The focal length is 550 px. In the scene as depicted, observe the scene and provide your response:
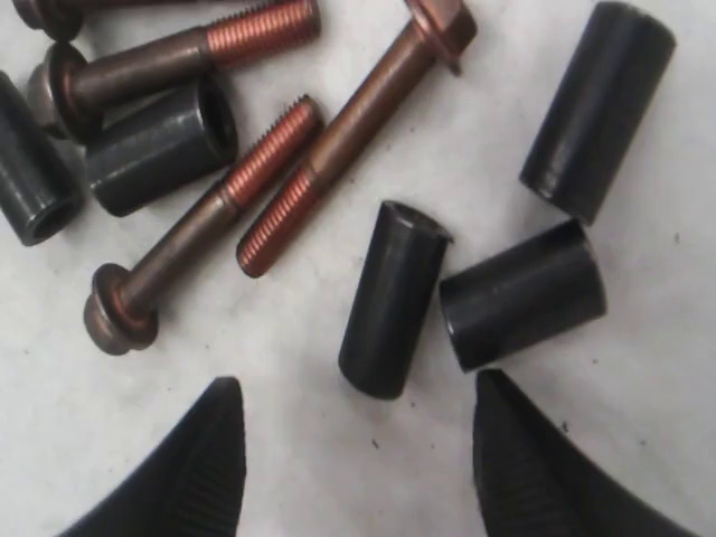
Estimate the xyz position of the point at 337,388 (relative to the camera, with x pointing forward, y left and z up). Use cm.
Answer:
(13.9, 0.9, -3.7)

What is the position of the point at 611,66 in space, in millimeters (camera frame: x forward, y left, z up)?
(106, -45, 34)

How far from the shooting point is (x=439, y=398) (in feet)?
0.44

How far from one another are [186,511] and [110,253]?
0.262ft

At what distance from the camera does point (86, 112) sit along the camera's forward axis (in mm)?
132

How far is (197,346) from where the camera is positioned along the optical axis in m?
0.15

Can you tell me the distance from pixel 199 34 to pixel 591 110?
0.279 feet

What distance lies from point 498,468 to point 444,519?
0.05m

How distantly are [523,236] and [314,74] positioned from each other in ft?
0.20

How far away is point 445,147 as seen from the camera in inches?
5.01

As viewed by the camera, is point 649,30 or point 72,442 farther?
point 72,442

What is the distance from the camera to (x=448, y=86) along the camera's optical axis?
125 mm

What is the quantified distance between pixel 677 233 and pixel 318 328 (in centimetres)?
8.5

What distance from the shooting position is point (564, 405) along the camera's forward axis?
0.13m

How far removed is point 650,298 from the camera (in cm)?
12.3

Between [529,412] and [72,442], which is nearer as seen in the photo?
[529,412]

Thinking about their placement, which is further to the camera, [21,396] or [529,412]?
[21,396]

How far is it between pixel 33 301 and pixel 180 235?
5.2 centimetres

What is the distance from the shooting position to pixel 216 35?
0.403 ft

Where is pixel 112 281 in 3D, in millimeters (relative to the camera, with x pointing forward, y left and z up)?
(139, 65, -10)

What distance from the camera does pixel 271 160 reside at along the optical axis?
0.413 ft
